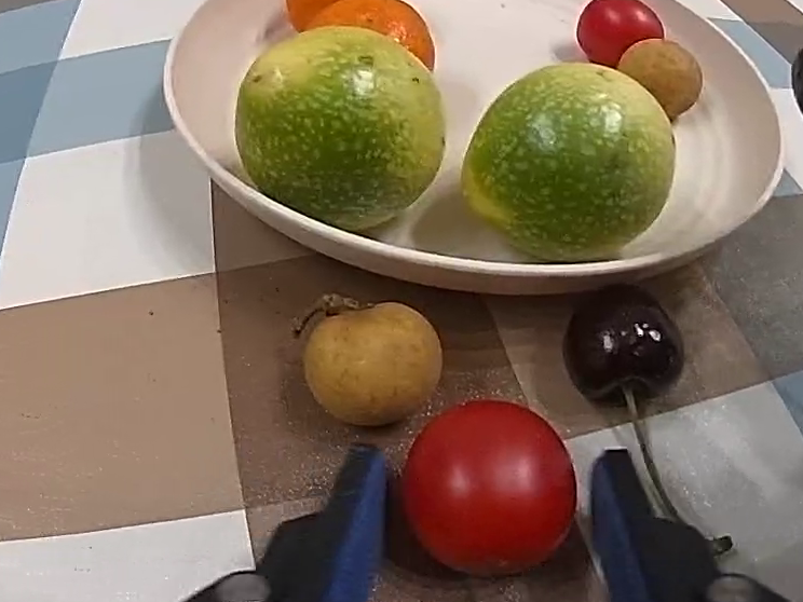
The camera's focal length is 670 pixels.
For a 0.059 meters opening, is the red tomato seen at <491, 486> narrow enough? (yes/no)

Yes.

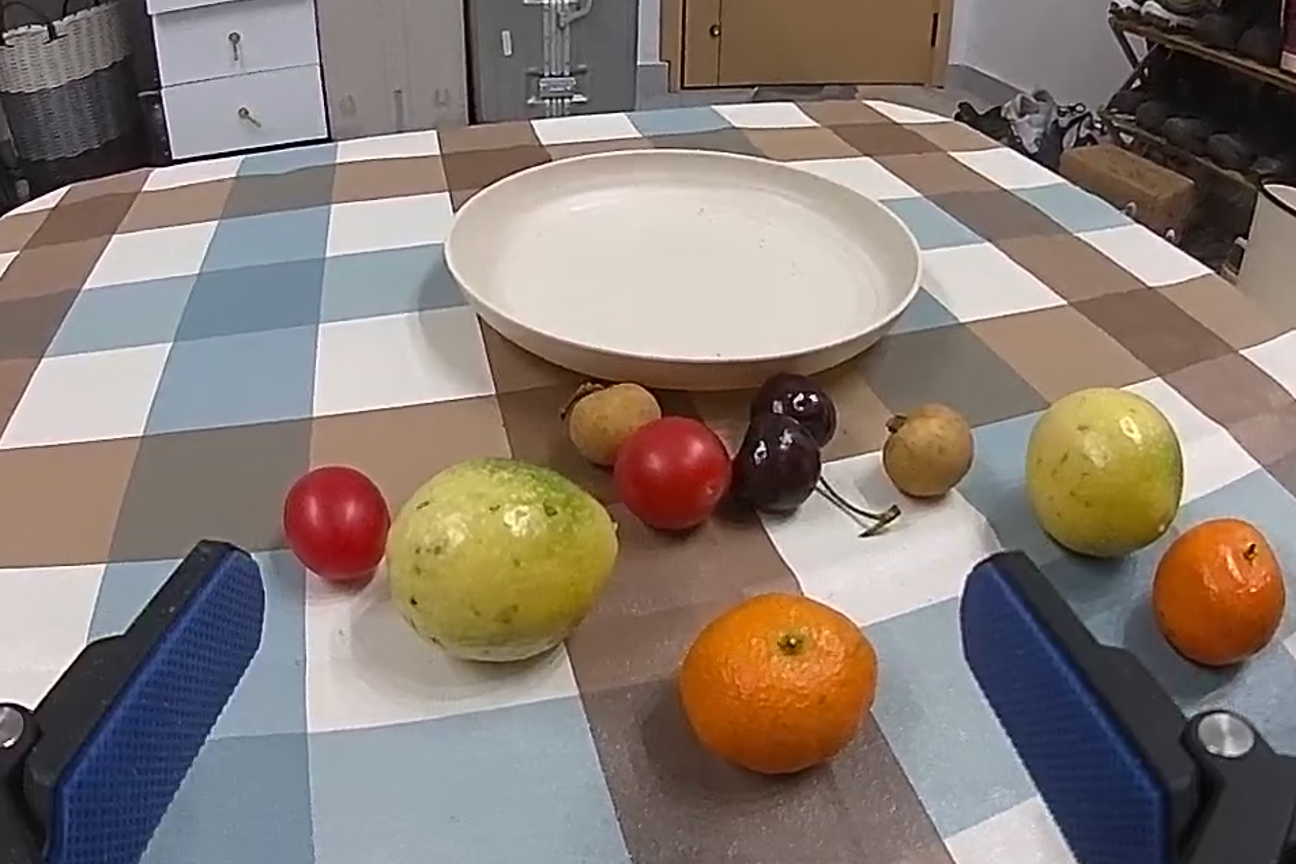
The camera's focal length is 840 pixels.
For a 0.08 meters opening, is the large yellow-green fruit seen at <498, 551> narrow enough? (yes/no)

Yes.

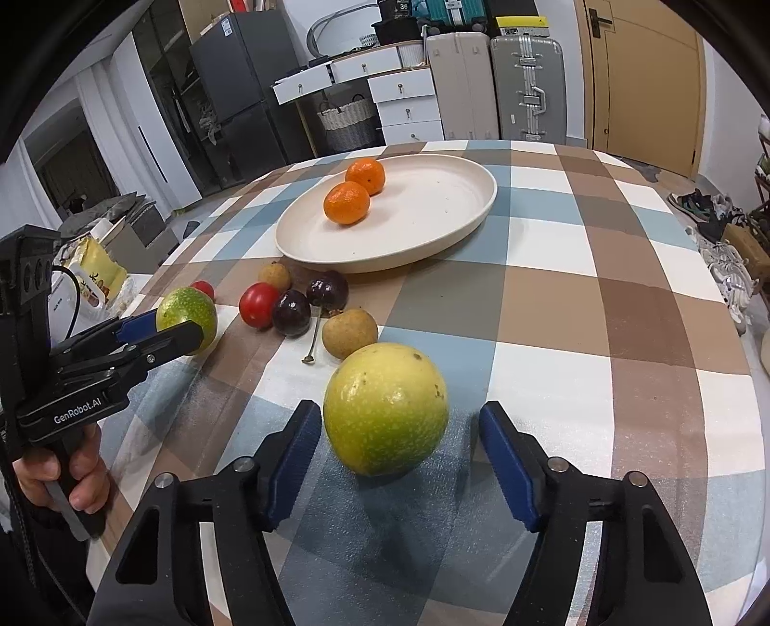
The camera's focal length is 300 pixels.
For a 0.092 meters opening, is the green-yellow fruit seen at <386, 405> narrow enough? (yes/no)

Yes.

